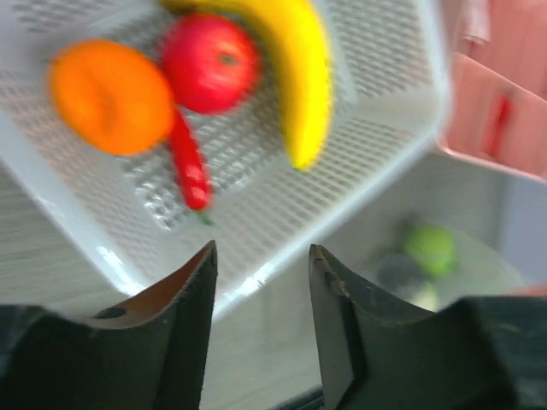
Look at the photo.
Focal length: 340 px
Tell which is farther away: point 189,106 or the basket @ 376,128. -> Farther: the basket @ 376,128
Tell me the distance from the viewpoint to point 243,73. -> 263 millimeters, roughly.
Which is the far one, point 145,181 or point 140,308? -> Point 145,181.
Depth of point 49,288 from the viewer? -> 294 millimeters.
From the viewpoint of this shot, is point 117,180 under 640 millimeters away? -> Yes
